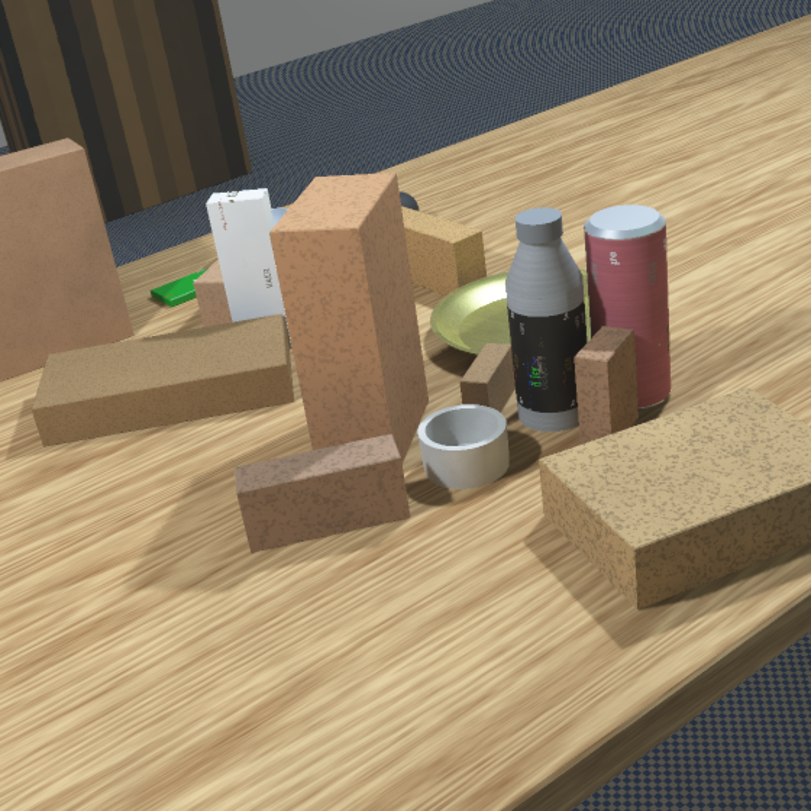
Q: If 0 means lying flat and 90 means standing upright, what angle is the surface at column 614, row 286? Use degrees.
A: 90
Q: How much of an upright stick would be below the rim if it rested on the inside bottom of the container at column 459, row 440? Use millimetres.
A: 27
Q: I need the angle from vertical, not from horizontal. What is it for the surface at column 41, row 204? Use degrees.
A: 0
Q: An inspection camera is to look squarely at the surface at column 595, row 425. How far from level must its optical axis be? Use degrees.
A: 0
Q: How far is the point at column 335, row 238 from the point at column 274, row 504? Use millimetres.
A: 166
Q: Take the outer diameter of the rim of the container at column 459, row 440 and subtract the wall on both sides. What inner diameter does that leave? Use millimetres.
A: 49
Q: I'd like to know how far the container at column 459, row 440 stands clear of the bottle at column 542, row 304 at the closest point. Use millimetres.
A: 31
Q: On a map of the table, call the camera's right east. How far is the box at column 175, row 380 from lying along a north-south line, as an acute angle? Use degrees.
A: 87
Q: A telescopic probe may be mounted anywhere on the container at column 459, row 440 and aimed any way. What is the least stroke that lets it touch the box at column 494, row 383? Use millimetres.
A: 20
